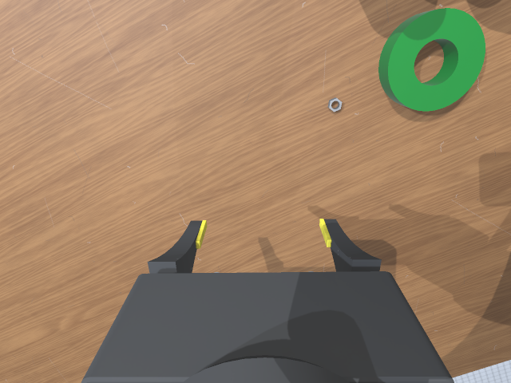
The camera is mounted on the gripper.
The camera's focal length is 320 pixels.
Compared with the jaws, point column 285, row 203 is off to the right.
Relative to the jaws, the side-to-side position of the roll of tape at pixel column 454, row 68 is 14.2 cm to the right.
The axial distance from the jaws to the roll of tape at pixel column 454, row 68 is 10.3 cm.
